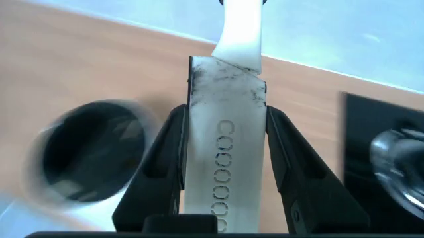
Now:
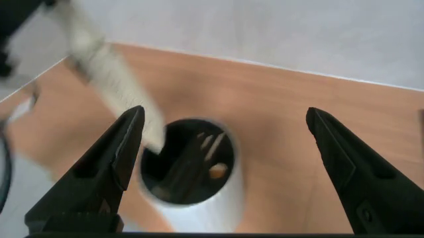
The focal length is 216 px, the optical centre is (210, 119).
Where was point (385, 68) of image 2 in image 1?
[315, 52]
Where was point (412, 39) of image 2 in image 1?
[337, 26]
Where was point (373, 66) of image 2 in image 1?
[305, 49]
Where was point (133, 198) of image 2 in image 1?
hidden
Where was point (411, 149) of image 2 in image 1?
[330, 127]
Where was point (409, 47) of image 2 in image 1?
[334, 33]
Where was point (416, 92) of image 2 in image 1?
[338, 76]
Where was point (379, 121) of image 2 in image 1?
[307, 102]
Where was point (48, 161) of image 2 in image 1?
out of view
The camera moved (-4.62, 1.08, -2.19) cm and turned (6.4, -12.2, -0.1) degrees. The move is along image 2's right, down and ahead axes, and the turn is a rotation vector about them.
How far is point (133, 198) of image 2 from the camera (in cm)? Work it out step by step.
In image 1: hidden, so can't triangulate
Estimated depth ≈ 49.8 cm
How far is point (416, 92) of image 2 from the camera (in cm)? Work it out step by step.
In image 1: (338, 76)
Lens distortion: small
Corrected for the turn = (338, 76) rotated by (-6.4, 12.2, 0.1) degrees = (407, 96)
Shift in x = 407 − 416 = -9 px, too small to triangulate
Estimated depth ≈ 56.5 cm
